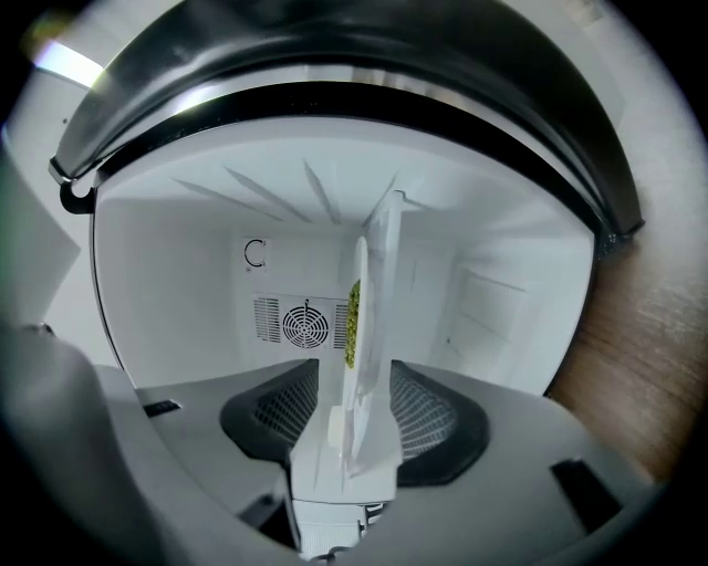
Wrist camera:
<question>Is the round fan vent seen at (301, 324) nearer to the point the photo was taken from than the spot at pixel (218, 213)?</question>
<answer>No</answer>
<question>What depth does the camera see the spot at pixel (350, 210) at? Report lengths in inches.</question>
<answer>5.8 inches</answer>
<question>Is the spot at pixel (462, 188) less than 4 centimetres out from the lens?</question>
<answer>No</answer>
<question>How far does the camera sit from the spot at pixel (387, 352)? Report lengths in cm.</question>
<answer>29.3 centimetres</answer>
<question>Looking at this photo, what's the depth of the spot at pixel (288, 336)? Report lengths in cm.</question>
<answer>28.6 centimetres</answer>
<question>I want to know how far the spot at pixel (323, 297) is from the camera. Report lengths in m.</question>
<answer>0.271 metres</answer>
